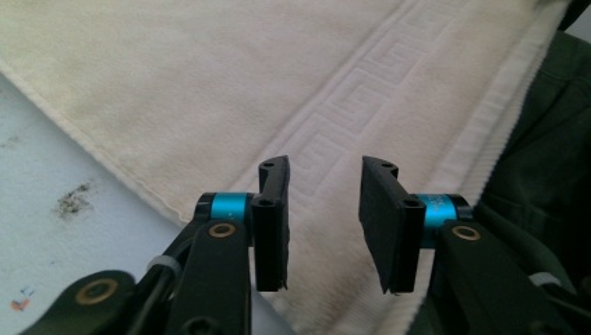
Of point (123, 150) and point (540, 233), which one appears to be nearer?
point (123, 150)

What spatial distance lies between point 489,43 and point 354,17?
0.100 meters

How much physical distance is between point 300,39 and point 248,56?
4.2cm

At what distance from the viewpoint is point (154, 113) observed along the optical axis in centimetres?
20.1

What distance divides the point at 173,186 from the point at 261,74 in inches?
3.85

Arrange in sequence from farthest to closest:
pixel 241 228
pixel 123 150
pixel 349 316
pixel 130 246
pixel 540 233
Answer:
pixel 540 233 > pixel 123 150 > pixel 130 246 > pixel 349 316 > pixel 241 228

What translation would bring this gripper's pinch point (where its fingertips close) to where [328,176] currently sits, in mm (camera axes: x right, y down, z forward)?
(9, -2, 59)

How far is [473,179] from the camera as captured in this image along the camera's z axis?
0.167 metres

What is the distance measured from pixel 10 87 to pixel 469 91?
1.059 feet

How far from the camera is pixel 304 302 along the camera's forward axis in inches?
5.53

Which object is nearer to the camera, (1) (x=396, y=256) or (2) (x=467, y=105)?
(1) (x=396, y=256)

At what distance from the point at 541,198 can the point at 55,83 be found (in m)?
0.375

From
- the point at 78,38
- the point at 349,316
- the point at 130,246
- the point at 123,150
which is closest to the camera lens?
the point at 349,316

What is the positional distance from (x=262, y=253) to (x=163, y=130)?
0.477 feet

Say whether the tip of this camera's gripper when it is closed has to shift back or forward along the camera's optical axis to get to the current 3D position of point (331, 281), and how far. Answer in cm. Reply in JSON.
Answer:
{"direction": "forward", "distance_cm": 3.1}

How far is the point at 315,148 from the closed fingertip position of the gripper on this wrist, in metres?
0.071

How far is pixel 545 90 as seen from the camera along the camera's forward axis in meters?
0.266

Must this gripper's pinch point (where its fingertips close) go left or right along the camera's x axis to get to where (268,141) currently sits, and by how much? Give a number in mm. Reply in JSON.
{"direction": "left", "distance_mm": 26}

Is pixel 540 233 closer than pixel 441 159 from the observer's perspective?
No

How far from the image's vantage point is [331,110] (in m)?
0.195

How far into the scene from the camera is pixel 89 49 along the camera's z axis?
0.237 meters

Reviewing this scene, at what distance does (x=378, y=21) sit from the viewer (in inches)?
9.29

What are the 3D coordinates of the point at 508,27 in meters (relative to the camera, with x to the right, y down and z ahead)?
(0.157, -0.104, 0.222)

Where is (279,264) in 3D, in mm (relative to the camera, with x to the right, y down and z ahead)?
(-4, 26, 81)

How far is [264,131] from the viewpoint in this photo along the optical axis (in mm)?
190

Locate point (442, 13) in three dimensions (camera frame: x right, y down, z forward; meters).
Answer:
(0.114, -0.120, 0.233)

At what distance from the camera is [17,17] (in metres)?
0.262
